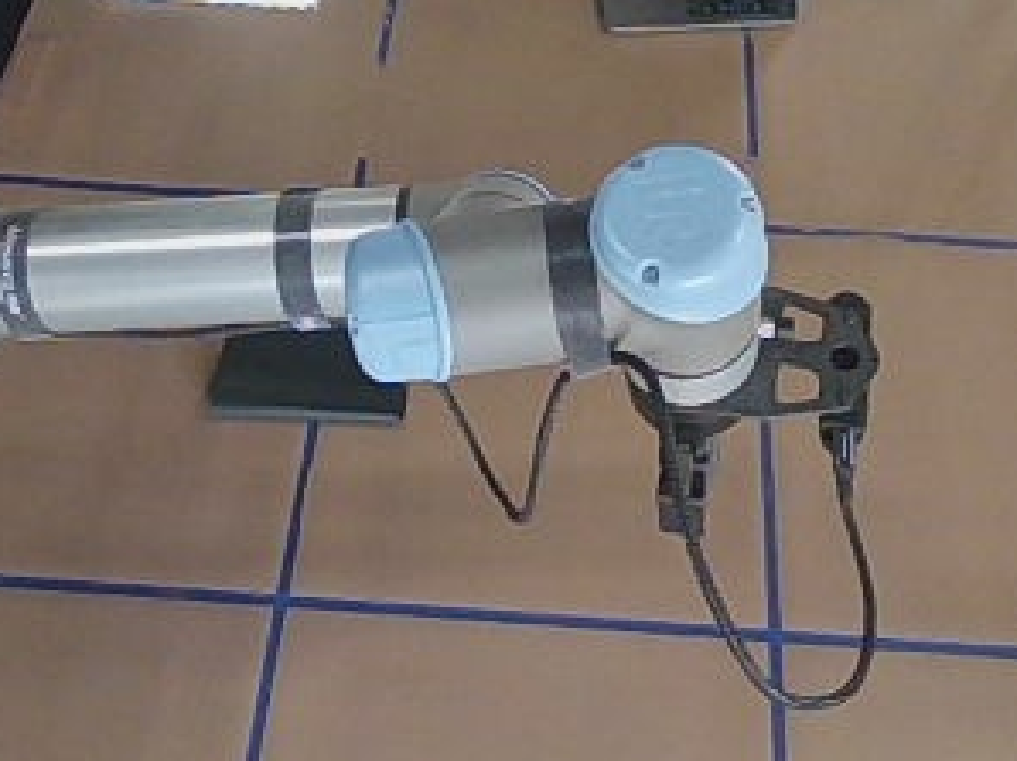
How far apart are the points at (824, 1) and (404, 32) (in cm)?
47.2
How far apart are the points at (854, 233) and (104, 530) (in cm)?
74.3
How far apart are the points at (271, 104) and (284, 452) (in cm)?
40.9
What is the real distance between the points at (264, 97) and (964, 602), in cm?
83.7
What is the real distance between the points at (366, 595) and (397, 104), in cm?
52.9
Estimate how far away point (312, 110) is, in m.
1.322
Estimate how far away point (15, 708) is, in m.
0.975
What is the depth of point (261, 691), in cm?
98.1
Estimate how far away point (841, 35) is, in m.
1.394
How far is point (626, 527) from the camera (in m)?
1.059
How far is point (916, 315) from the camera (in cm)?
118.2
